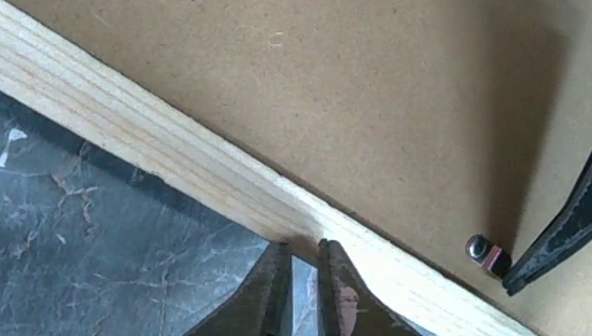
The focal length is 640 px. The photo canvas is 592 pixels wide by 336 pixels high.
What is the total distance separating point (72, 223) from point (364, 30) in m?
0.083

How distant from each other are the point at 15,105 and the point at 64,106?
20mm

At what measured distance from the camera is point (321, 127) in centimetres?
15.6

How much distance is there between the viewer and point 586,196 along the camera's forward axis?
14.7 cm

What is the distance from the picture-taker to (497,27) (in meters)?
0.171

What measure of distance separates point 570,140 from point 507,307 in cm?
5.4

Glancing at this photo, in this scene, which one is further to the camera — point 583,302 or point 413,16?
point 583,302

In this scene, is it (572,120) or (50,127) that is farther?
(572,120)

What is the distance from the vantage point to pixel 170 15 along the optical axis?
0.137 m

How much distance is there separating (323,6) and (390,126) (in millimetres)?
35

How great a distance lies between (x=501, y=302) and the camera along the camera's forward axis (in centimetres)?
19.1

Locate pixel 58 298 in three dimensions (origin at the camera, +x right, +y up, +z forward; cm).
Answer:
(-5.5, -3.0, 14.9)

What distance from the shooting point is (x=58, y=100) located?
0.405 ft

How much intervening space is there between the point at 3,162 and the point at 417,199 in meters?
0.102

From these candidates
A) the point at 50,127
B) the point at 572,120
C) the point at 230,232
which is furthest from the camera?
the point at 572,120

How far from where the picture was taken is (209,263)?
163mm

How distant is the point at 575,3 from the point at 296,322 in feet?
0.393

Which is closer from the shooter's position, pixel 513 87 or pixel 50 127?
pixel 50 127

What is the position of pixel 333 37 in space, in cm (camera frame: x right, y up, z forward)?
(0.9, 3.1, 15.3)

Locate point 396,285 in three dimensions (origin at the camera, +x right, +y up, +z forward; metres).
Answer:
(0.026, -0.030, 0.164)

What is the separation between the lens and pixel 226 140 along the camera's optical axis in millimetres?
147

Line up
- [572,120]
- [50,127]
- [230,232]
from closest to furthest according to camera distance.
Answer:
[50,127] < [230,232] < [572,120]

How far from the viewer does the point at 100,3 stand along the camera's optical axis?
131 mm
